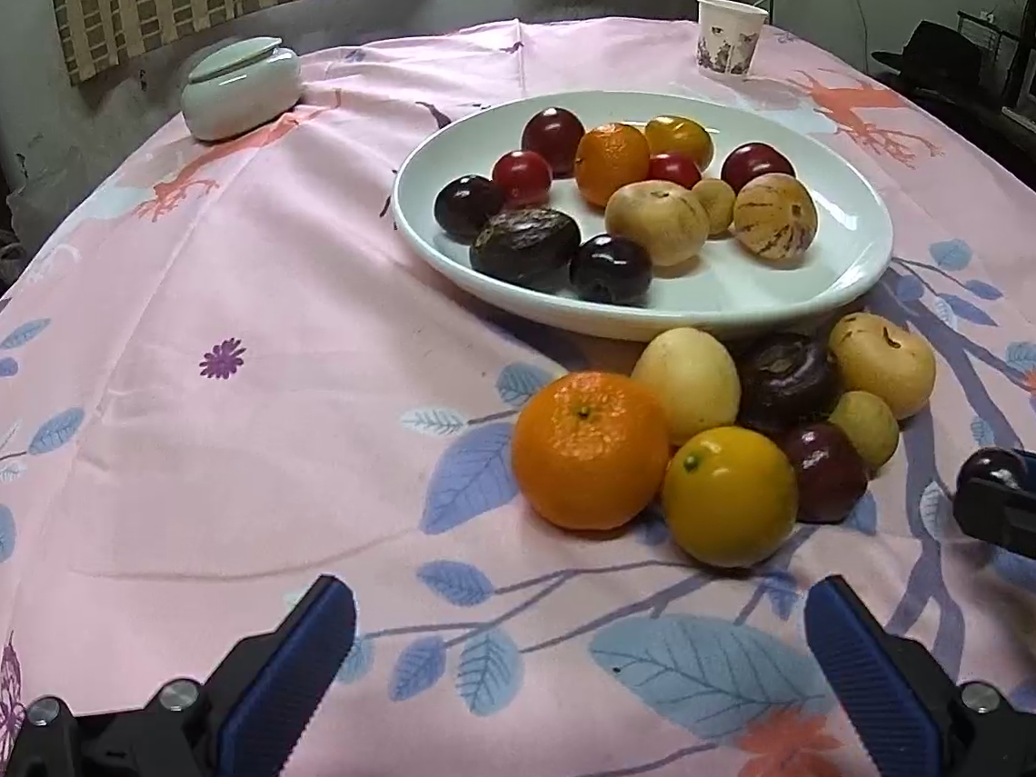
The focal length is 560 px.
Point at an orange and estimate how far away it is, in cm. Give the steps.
Location: (590, 443)
Opposite edges: (590, 372), (590, 530)
Size in pixels = 530 − 372 = 158 px
Physical size ≈ 4.5 cm
Depth = focal length × physical size / size in pixels = 560 × 4.5 / 158 = 15.9 cm
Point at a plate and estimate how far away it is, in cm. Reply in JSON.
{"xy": [726, 292], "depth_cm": 23.9}
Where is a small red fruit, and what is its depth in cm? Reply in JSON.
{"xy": [676, 168], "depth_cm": 26.7}
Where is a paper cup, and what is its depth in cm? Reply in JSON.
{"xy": [732, 24], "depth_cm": 42.7}
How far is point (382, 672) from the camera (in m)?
0.14
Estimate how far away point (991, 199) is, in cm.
32.3
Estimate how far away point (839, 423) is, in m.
0.17
